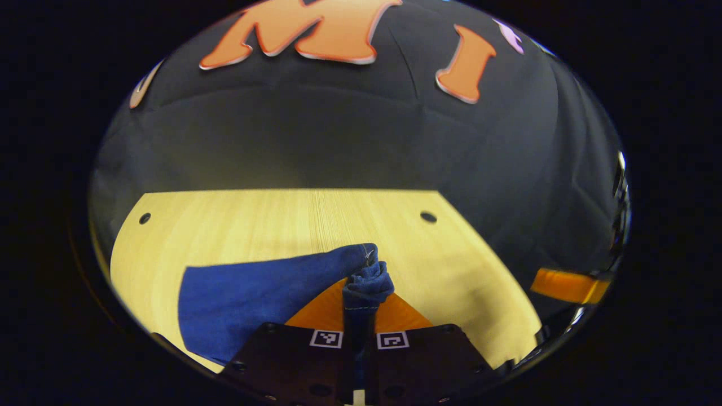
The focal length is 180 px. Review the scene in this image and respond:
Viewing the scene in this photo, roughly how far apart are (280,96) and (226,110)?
5.16 inches

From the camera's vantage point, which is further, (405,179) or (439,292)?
(405,179)

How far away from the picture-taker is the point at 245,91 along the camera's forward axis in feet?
0.786

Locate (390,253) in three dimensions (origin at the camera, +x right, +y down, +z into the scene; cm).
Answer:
(6.1, 11.1, 35.6)

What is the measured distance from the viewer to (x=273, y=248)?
1.088ft

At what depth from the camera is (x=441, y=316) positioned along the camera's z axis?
22.9 cm

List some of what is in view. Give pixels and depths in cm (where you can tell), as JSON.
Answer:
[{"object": "small square black-and-white marker tag", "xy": [326, 338], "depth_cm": 5.6}, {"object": "dark blue denim jeans", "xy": [248, 299]}]

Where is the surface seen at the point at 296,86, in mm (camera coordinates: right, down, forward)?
(-127, -270, 268)

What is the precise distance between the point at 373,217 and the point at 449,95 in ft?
1.326

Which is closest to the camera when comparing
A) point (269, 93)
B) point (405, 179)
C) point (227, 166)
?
point (269, 93)

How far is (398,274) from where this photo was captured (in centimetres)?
30.8

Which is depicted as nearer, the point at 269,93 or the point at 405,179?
the point at 269,93

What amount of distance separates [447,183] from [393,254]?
0.366 meters

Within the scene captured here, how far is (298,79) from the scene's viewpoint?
0.257m

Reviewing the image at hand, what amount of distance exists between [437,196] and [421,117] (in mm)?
326

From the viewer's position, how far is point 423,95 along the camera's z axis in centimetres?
31.8

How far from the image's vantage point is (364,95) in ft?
1.017

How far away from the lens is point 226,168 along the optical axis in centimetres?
36.7
